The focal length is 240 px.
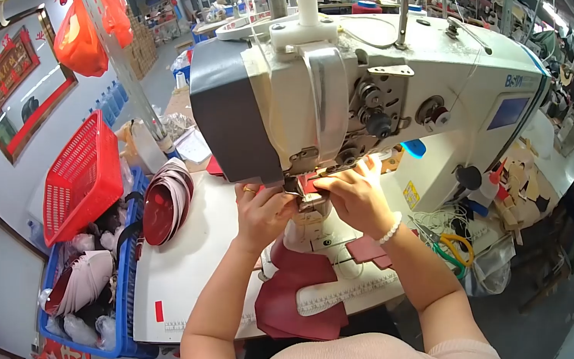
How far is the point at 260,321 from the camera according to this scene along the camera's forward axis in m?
0.395

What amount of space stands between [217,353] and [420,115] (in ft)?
1.305

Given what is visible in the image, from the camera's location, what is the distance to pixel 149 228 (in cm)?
55.3

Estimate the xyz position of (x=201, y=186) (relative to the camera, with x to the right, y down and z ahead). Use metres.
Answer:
(-0.248, 0.019, 0.660)

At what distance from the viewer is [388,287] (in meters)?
0.411

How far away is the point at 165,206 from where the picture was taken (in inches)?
24.35

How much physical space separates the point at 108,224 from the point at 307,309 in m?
0.611

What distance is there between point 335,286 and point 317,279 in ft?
0.143

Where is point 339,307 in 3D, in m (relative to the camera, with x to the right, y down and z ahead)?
(0.103, 0.239, 0.390)

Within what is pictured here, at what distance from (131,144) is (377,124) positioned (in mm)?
734

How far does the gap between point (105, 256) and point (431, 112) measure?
670 mm

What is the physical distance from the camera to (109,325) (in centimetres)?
34.8

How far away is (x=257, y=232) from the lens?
0.332 m

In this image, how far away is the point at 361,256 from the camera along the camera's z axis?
1.516 feet

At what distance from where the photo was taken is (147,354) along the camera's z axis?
393 mm

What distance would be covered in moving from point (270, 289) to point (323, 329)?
0.132 metres

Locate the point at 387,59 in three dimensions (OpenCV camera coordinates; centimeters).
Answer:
(8.2, -9.6, 16.0)

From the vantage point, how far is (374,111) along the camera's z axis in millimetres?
187
